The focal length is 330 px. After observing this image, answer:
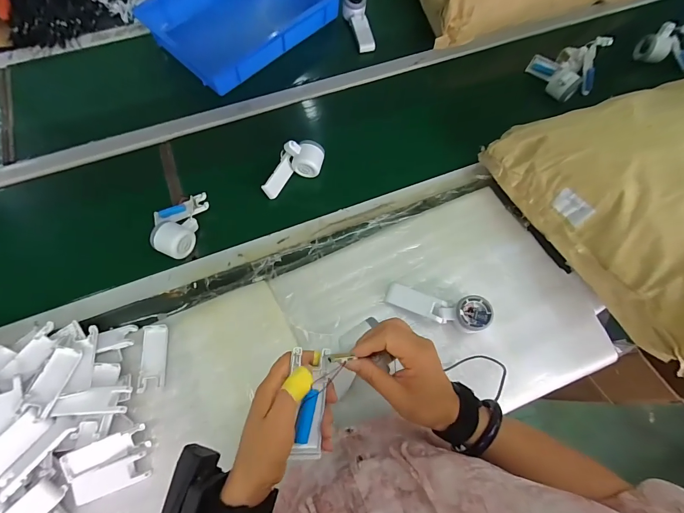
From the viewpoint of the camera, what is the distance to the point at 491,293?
1.997 feet

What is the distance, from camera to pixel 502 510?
0.233 m

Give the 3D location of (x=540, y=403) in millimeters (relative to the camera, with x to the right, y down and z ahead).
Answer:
(686, 505, 1138)

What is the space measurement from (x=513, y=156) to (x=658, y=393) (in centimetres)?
67.8

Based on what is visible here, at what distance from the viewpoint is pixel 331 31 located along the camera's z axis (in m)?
0.880

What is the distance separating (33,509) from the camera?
44.1 cm

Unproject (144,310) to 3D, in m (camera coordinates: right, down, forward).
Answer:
(-0.346, 0.095, 0.579)

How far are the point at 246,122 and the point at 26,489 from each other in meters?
0.713

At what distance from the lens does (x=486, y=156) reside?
0.649 meters

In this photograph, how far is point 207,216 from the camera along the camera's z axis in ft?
2.112

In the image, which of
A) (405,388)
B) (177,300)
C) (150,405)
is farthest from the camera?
(177,300)

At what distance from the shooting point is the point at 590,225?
20.25 inches

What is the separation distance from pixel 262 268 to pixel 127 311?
0.784 feet

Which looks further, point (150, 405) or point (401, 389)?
point (150, 405)

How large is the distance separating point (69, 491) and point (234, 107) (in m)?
0.738

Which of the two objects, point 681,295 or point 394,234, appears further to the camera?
point 394,234

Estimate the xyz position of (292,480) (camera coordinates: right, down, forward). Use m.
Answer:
(-0.060, 0.272, 0.399)

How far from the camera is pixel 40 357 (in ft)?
1.673

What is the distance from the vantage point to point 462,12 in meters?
0.757

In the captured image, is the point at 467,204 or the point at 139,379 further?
the point at 467,204

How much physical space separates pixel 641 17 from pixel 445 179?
83.6 centimetres

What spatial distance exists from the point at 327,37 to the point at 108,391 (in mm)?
927

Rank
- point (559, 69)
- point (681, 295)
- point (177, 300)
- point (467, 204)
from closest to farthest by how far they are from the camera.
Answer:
point (681, 295) < point (177, 300) < point (467, 204) < point (559, 69)
